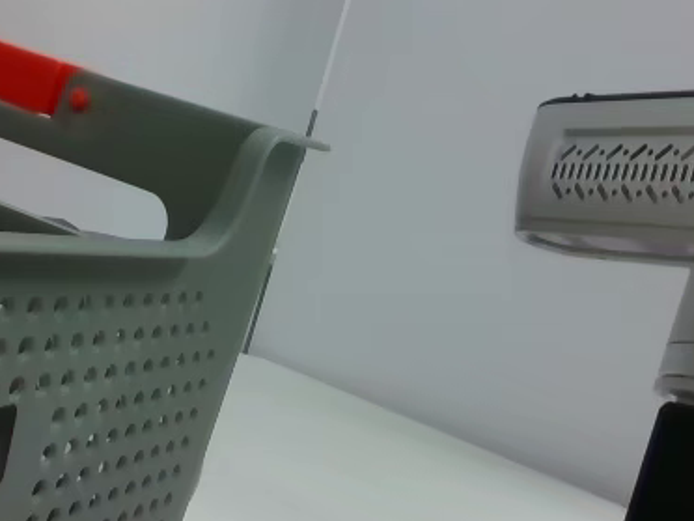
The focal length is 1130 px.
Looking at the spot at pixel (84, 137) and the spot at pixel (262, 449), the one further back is the spot at pixel (262, 449).
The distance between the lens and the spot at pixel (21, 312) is 0.26m.
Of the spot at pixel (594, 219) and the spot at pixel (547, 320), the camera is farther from the spot at pixel (547, 320).
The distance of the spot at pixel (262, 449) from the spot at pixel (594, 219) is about 0.43m.
